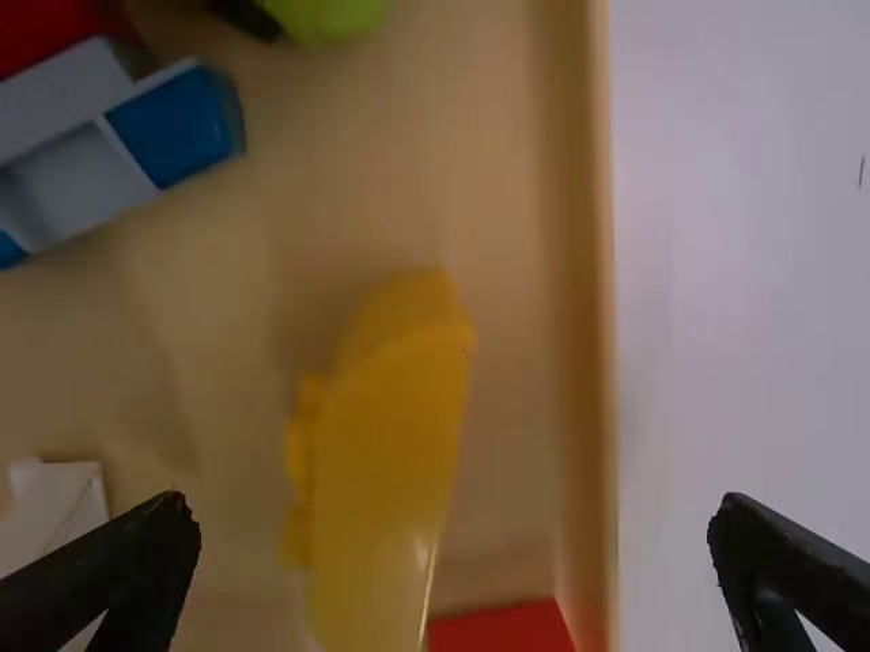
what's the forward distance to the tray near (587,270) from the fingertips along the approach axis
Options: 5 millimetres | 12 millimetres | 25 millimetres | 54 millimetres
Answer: 25 millimetres
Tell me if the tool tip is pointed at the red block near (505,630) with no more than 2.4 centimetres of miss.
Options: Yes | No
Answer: No
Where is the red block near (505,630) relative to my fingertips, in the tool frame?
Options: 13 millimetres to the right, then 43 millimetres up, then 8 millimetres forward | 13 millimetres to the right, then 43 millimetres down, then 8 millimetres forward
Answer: 13 millimetres to the right, then 43 millimetres down, then 8 millimetres forward
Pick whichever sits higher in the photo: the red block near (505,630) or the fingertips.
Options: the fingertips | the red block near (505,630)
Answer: the fingertips
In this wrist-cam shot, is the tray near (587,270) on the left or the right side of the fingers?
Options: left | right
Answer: right
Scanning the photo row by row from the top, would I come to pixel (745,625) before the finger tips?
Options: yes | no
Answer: no
